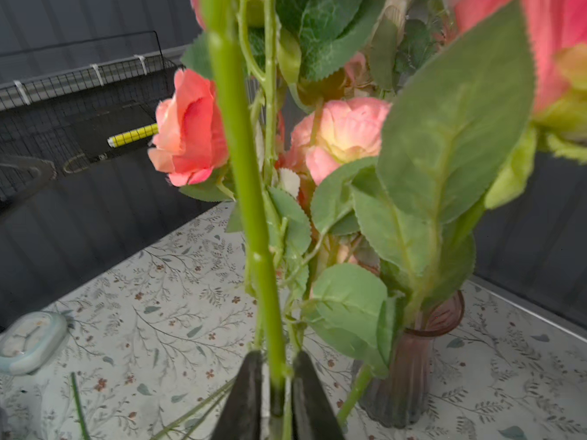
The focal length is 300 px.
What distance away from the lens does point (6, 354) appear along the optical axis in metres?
0.492

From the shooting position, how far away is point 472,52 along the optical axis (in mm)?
70

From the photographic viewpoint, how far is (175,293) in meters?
0.608

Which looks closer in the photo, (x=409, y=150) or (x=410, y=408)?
(x=409, y=150)

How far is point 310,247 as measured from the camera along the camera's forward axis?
0.485 feet

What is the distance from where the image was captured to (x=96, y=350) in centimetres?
52.3

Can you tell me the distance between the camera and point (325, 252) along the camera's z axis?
0.150 meters

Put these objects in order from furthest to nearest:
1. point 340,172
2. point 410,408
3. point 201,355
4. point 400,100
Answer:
point 201,355 > point 410,408 > point 340,172 > point 400,100

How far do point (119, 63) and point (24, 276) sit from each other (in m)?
0.463

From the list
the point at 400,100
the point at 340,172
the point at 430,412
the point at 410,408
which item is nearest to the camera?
the point at 400,100

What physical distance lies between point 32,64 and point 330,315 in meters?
0.643

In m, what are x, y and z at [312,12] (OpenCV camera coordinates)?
(0.007, -0.077, 0.112)

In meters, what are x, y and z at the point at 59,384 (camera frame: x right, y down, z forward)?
(-0.385, 0.252, 0.484)

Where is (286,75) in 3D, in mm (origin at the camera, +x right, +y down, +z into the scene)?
(-3, -58, 121)

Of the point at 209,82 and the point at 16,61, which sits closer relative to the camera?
the point at 209,82

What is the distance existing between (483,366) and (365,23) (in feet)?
1.747

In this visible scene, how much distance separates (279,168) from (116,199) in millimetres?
680

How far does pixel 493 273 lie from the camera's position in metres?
0.606

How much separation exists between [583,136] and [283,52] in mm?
103

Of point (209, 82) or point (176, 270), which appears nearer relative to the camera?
point (209, 82)

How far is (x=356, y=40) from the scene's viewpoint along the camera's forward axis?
10.9cm

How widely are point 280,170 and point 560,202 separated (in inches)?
20.89

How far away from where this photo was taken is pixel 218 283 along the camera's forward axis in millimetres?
621
